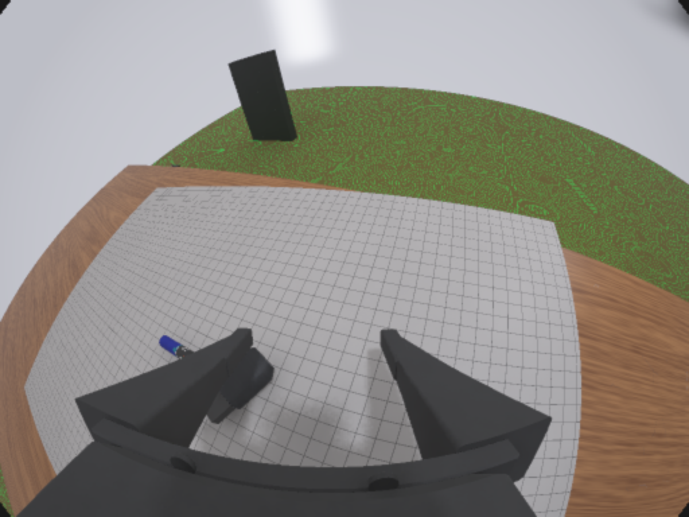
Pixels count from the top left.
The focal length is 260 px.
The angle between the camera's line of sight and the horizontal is 49 degrees.
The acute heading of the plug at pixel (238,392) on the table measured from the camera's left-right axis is 47 degrees.
